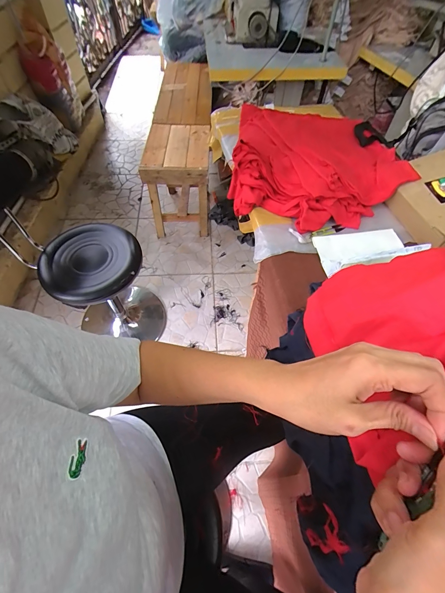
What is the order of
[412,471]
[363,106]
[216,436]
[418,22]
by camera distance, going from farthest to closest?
[363,106]
[418,22]
[216,436]
[412,471]

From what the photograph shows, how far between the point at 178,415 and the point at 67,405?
14.32 inches

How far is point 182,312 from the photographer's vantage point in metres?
1.313

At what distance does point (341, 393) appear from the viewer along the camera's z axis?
207 mm

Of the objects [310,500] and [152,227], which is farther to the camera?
[152,227]

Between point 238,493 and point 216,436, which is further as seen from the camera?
point 238,493

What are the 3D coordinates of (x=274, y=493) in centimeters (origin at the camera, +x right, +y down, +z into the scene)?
(14.4, 54.6, 76.5)

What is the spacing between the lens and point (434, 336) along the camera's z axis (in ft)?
0.879

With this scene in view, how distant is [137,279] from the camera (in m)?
1.401

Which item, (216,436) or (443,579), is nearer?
(443,579)

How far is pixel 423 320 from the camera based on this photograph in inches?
10.73

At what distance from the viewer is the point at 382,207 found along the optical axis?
0.729 meters

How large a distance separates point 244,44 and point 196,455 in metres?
1.548

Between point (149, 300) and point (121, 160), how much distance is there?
1.172 m

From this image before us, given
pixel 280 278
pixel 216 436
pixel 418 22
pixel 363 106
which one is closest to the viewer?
pixel 216 436

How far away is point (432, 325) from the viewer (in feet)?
0.886

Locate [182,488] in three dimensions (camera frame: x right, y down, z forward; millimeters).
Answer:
(-72, 349, 501)

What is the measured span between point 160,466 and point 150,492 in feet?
0.330

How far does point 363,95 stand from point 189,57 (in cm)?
112.3

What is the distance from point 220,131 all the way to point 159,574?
1.196 m

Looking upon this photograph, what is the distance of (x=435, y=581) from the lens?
139 millimetres

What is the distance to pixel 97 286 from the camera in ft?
2.786

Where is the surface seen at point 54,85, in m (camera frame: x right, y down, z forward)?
(-0.972, -1.221, 1.597)
